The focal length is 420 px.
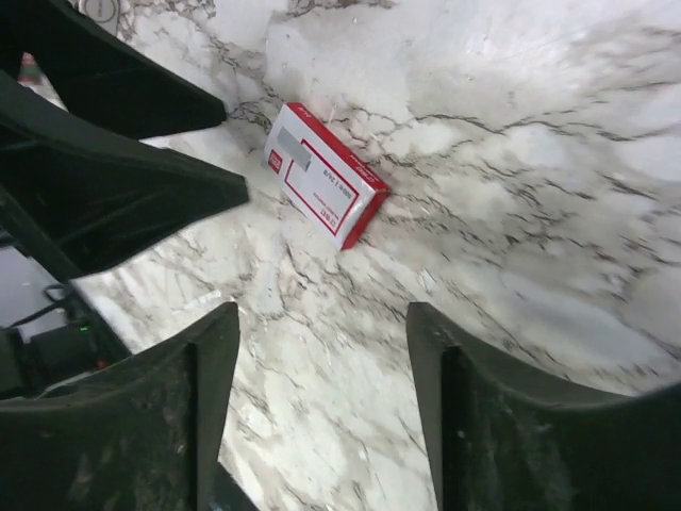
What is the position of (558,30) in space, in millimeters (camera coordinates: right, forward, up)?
(69, 133, 73)

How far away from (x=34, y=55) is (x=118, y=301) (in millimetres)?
314

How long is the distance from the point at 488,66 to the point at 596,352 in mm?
110

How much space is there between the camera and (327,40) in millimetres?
192

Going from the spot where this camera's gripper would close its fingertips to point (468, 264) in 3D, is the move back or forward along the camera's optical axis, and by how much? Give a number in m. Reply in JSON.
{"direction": "forward", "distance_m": 0.024}

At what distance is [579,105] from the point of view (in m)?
0.135

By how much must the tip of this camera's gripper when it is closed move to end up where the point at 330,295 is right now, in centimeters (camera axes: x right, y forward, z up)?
(0.0, 8.2, -0.3)

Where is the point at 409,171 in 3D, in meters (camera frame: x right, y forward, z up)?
(0.029, 0.181, 0.037)

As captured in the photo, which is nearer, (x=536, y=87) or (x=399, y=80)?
(x=536, y=87)

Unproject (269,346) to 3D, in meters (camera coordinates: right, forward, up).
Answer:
(-0.049, 0.280, -0.059)

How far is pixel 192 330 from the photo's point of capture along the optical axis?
0.114 metres

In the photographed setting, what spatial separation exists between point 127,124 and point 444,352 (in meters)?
0.205

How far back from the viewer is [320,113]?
0.205m

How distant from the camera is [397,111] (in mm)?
178

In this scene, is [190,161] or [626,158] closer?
[626,158]

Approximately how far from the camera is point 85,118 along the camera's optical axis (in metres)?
0.210

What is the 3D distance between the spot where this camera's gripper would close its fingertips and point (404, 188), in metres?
0.069

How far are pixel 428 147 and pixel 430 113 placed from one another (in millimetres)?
13

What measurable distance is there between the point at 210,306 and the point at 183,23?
193 millimetres

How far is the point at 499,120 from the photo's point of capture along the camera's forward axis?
0.152 metres

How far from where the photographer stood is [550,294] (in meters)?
0.154

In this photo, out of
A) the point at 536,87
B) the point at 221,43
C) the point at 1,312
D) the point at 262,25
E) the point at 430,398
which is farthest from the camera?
the point at 1,312

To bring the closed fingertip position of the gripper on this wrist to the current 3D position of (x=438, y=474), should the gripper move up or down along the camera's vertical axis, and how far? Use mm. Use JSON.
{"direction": "down", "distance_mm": 38}

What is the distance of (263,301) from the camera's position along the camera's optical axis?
27.3 cm

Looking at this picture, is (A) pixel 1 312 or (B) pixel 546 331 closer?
(B) pixel 546 331

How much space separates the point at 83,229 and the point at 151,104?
8.5 cm

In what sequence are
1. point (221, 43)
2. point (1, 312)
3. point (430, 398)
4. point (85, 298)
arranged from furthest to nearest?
point (1, 312), point (85, 298), point (221, 43), point (430, 398)
